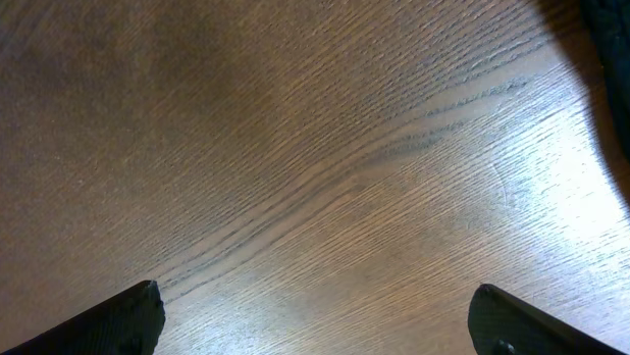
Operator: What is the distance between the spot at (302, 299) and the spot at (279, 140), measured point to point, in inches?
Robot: The spot at (279, 140) lies at a distance from the spot at (302, 299) of about 4.4 in.
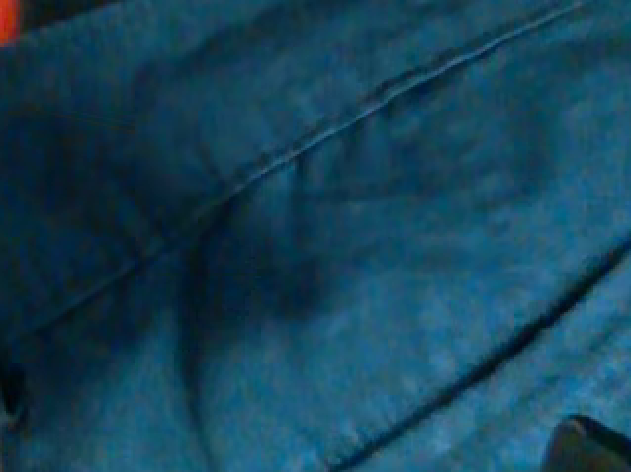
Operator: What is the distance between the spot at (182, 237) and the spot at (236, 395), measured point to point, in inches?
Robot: The spot at (236, 395) lies at a distance from the spot at (182, 237) of about 1.6 in.
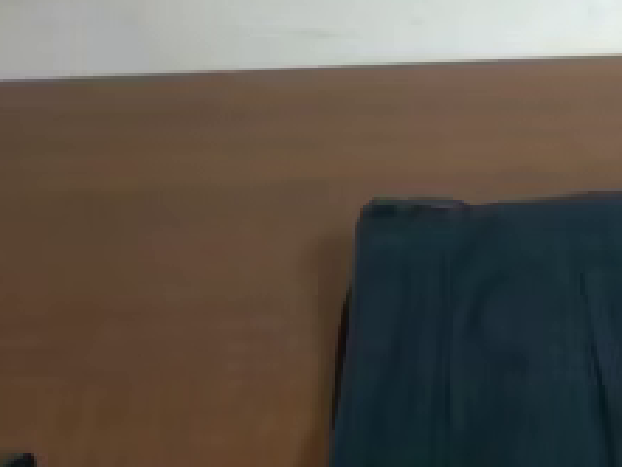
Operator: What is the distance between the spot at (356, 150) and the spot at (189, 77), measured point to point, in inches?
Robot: The spot at (189, 77) lies at a distance from the spot at (356, 150) of about 6.4 in.
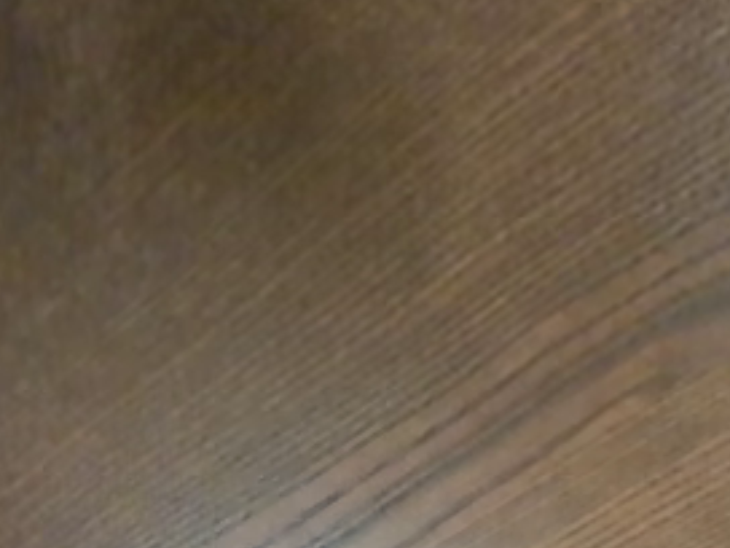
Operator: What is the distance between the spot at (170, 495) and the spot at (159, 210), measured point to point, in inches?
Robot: The spot at (159, 210) lies at a distance from the spot at (170, 495) of about 2.8 in.
